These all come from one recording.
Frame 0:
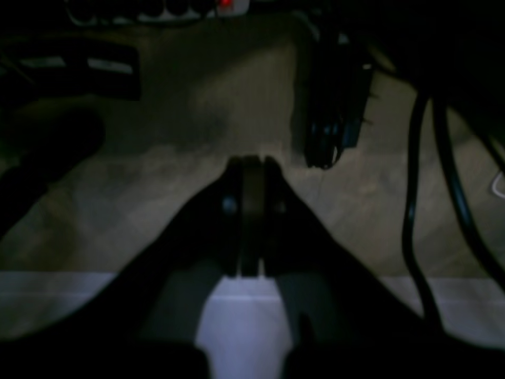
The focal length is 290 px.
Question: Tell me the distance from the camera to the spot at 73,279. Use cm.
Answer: 108.9

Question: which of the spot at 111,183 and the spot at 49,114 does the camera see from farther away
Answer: spot at 111,183

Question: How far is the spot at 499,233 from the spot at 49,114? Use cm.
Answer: 134.7

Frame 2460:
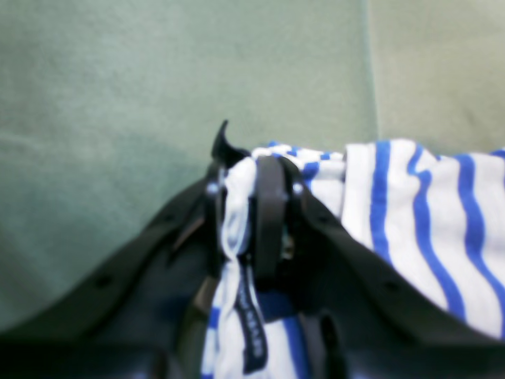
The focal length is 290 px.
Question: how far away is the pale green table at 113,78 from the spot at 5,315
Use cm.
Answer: 10.2

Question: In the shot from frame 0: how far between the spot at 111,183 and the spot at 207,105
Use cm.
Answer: 38.8

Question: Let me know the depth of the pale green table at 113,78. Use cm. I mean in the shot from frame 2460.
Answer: 12.7

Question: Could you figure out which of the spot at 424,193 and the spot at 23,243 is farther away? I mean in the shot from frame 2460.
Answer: spot at 424,193

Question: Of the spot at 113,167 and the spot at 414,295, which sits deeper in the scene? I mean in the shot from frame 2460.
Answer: spot at 113,167

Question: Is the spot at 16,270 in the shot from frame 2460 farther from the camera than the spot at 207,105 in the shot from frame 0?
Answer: no

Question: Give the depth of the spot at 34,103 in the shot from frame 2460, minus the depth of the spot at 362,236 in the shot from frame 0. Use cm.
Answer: -80.1

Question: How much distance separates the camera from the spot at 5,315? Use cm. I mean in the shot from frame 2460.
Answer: 9.8

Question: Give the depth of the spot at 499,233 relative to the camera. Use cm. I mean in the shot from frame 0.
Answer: 92.2

